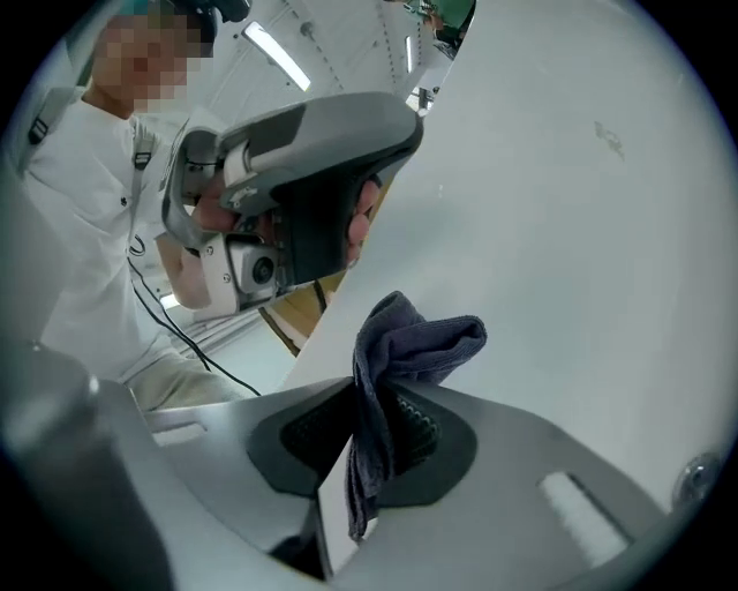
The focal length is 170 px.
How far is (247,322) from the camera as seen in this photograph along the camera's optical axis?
3.281 m

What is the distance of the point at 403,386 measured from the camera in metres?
0.065

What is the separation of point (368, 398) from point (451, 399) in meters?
0.035

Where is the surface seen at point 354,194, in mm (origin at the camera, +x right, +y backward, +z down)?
(-8, -109, -66)

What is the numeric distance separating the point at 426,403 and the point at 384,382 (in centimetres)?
2.2

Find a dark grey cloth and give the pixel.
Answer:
(398, 341)

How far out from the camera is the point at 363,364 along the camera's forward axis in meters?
0.075

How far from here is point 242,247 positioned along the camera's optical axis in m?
0.106

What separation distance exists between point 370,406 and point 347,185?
12.8 centimetres

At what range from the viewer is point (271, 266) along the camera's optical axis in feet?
0.393

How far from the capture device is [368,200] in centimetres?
11.5

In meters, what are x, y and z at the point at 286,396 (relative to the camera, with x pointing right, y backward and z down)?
(-0.030, -0.057, 0.040)

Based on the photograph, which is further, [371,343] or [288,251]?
[288,251]

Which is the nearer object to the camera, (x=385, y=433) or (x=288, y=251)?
(x=385, y=433)

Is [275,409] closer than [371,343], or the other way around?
[275,409]

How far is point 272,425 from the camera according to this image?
0.042 m

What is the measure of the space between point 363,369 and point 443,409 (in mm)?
37

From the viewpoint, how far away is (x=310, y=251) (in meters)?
0.124
